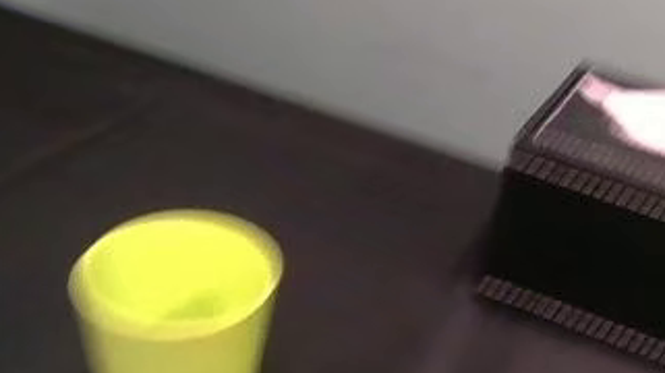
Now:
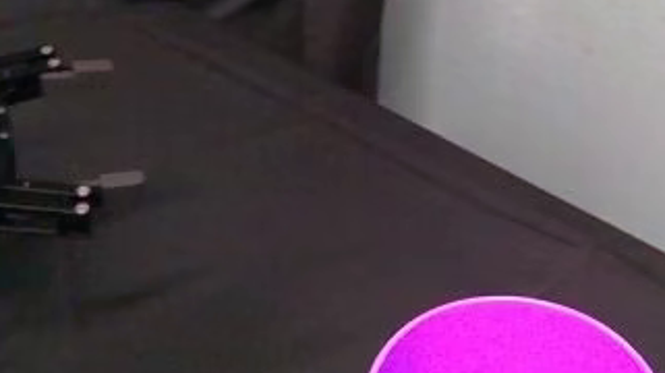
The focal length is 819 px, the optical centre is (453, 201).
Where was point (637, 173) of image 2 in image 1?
[242, 61]
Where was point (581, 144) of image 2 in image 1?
[187, 40]
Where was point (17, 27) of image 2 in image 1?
out of view
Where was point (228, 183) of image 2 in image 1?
out of view
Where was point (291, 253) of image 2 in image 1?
out of view
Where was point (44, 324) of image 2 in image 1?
out of view
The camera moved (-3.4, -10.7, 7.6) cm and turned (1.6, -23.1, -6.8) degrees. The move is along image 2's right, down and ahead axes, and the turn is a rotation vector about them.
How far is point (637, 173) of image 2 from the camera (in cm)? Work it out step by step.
Match in image 1: (242, 61)
Lens distortion: small
With the camera's turn undone = (242, 61) rotated by (-1.6, 23.1, 6.8) degrees = (593, 83)
Parallax in y = 83 - 173 = -90 px
Pixels from centre = 83 - 201 = -118 px
Depth = (focal length * move down - pixels from centre * move ahead) / parallax = (819 * (-10.7) - (-118) * 7.6) / (-90) = (-8763.3 - (-896.8)) / (-90) = -7866.5 / (-90) = 87.4 cm
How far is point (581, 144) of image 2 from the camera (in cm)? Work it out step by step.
Match in image 1: (187, 40)
Lens distortion: small
With the camera's turn undone = (187, 40) rotated by (-1.6, 23.1, 6.8) degrees = (544, 60)
Parallax in y = 60 - 144 = -84 px
Pixels from centre = 60 - 201 = -141 px
Depth = (focal length * move down - pixels from centre * move ahead) / parallax = (819 * (-10.7) - (-141) * 7.6) / (-84) = (-8763.3 - (-1071.6)) / (-84) = -7691.7 / (-84) = 91.6 cm
